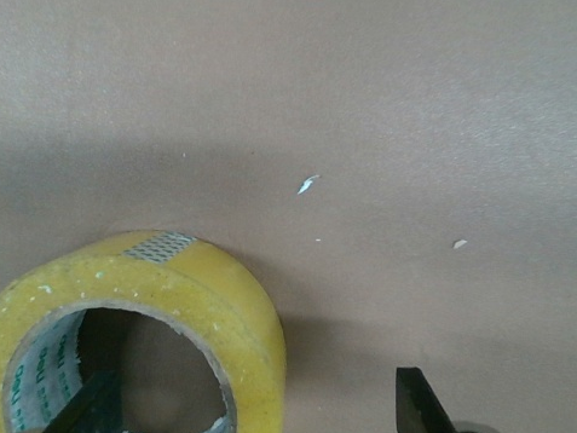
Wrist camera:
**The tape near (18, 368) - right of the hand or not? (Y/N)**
N.

